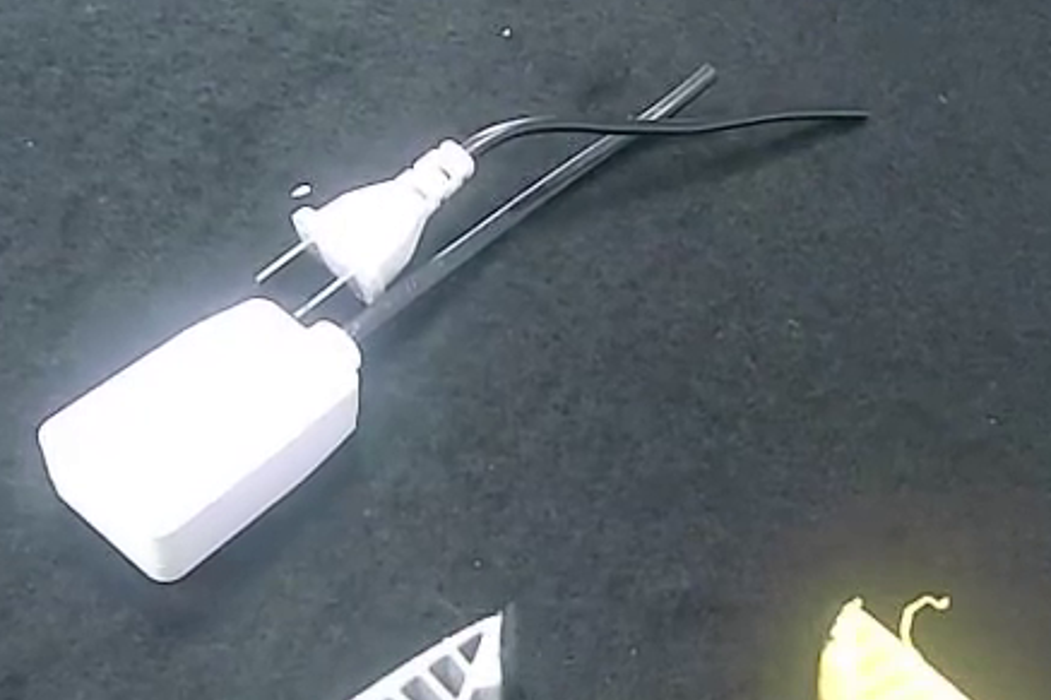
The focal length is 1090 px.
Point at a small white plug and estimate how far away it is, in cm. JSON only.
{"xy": [364, 236], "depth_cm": 23.1}
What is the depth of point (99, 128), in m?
0.251
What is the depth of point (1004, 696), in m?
0.223
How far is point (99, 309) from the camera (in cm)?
22.4
